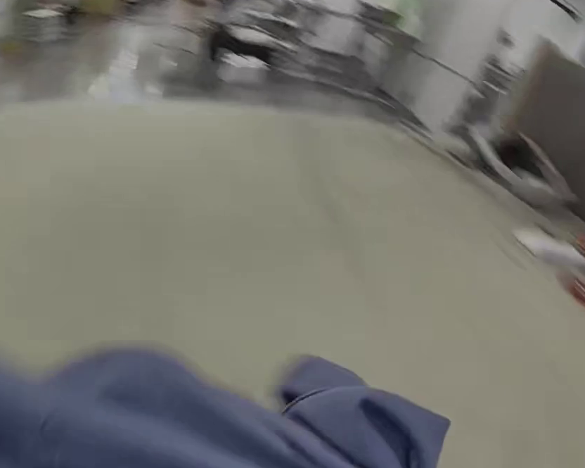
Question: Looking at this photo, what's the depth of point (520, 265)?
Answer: 500 millimeters

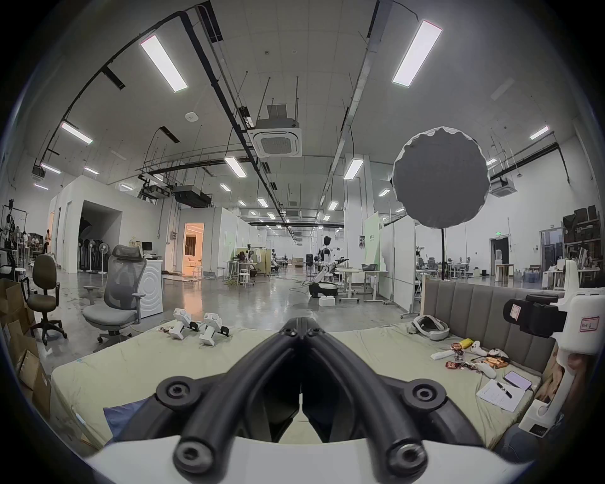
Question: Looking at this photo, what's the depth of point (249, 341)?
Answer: 945 millimeters

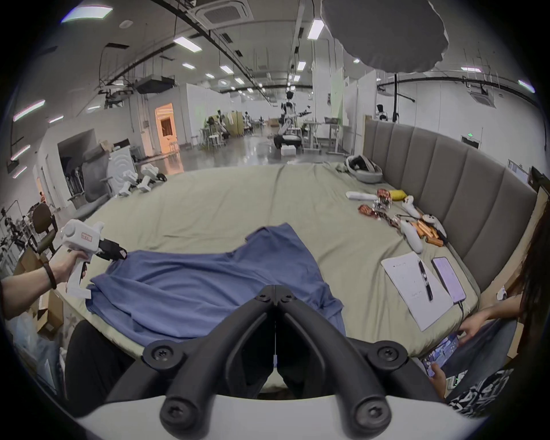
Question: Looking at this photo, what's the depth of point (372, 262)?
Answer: 359 millimeters

